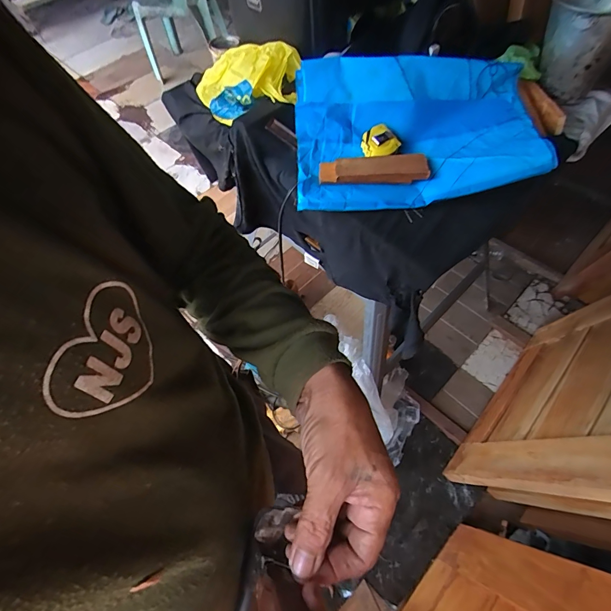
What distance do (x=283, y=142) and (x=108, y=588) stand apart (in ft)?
2.211

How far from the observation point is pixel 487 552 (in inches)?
34.17

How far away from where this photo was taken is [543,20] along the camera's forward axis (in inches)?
26.13

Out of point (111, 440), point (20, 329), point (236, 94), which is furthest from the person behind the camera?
point (236, 94)

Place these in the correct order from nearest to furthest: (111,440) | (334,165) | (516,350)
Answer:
(111,440), (334,165), (516,350)

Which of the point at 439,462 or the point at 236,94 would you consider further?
the point at 439,462

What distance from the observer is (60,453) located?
0.567 ft

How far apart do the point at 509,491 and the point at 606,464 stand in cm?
46.3

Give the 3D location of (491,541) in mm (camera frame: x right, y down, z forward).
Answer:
(468, 592, 885)

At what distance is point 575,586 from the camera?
617 millimetres

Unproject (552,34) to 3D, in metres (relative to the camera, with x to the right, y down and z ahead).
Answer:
(0.454, -0.497, 0.671)

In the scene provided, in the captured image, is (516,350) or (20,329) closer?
(20,329)

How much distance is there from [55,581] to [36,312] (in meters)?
0.117

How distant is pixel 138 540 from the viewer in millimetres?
200

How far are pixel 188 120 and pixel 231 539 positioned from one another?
2.622ft

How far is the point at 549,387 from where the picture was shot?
40.74 inches

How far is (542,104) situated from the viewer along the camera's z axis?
0.668 metres

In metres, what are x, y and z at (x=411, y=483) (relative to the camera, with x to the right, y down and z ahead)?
(0.350, 0.584, 1.171)

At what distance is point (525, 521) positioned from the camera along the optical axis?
3.491 ft

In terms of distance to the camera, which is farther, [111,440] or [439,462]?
[439,462]

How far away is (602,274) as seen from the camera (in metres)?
1.280

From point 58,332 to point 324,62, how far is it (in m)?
0.670

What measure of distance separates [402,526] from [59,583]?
1183mm
